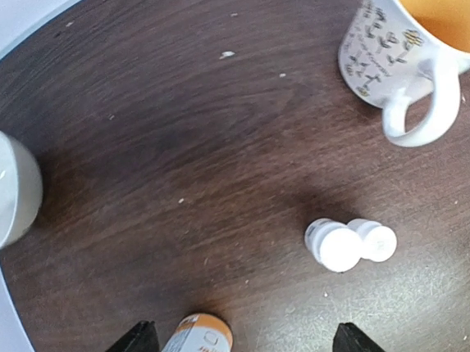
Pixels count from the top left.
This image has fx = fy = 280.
Prompt: To steer the gripper away from the mug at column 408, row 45, which vertical direction in the image is correct?
Response: Down.

Prompt: Determine whether the mug must be displaced right or left in the image frame to align with the gripper.
Response: Left.

Prompt: For a robot that picked up the small white bottle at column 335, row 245, which way would it carry it to reach the mug, left or right in the frame?
Response: Right.

Prompt: Is the mug down or up from the small white bottle as it appears in the image?
Response: Up.

